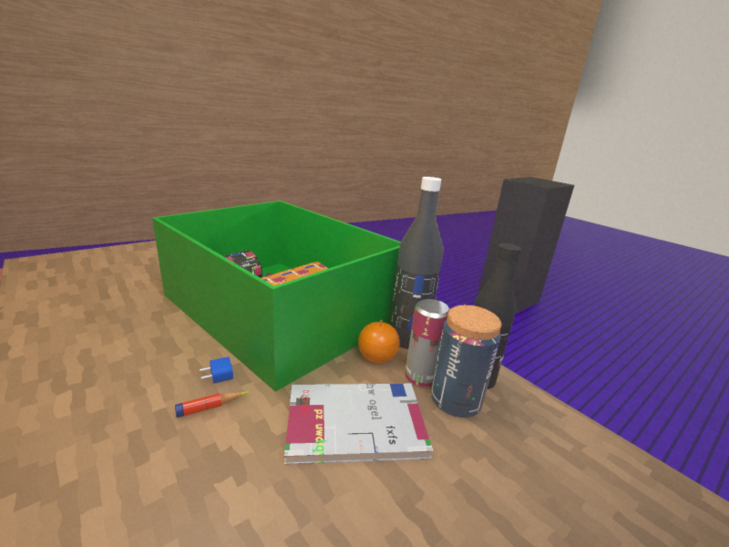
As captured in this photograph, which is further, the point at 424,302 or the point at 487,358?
the point at 424,302

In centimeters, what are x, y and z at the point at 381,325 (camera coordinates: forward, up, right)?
(61.5, -8.6, 2.8)

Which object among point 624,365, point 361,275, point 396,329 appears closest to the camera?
point 361,275

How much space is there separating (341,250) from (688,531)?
2.175 feet

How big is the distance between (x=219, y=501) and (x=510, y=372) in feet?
1.571

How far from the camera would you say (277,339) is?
51.6 cm

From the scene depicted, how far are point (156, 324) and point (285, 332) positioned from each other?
1.048ft

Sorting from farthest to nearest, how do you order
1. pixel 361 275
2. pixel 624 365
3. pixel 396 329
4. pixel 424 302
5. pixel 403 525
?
pixel 624 365 → pixel 396 329 → pixel 361 275 → pixel 424 302 → pixel 403 525

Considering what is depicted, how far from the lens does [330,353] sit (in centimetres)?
61.7

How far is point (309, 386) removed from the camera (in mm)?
544

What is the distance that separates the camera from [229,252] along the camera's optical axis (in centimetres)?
86.0

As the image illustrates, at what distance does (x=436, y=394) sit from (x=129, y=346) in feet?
1.665

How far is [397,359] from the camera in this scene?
2.110ft

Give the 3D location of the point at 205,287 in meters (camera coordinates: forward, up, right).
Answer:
(0.627, -0.024, -0.270)

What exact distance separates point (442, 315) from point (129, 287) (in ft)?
2.241

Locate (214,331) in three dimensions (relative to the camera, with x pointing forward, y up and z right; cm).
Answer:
(64.7, -10.2, -26.3)

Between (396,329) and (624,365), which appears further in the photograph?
(624,365)

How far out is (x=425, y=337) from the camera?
21.31 inches

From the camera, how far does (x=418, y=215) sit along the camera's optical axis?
1.984 ft

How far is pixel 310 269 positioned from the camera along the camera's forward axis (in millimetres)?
768

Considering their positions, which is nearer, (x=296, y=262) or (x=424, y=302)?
(x=424, y=302)

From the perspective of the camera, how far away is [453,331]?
19.35 inches

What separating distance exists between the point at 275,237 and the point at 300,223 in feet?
0.325
